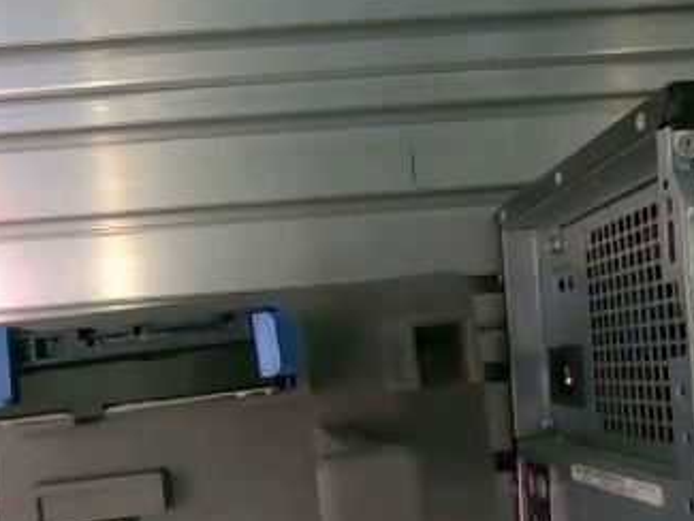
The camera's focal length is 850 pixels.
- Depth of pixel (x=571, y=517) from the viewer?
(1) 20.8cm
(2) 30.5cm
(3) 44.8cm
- 2
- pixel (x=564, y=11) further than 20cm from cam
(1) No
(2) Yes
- 2
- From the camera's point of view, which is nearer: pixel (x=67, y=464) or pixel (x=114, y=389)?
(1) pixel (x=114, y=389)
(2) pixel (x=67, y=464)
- 1
